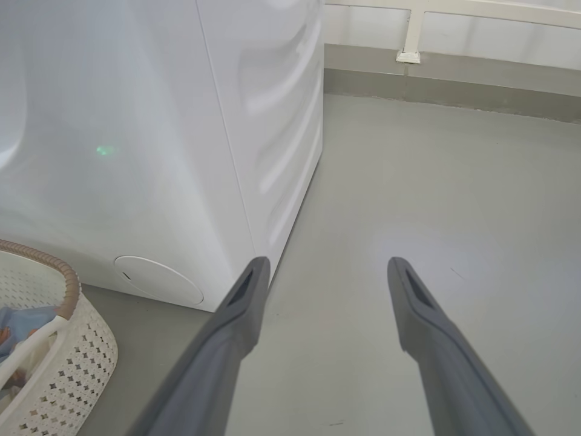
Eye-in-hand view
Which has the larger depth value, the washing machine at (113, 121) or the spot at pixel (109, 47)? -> The washing machine at (113, 121)
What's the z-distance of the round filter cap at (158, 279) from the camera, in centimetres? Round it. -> 35 cm
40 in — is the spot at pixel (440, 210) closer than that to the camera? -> Yes
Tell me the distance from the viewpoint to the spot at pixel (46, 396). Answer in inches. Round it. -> 11 in
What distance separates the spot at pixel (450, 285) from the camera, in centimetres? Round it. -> 42 cm
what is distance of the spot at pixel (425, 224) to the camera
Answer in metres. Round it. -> 0.51 m
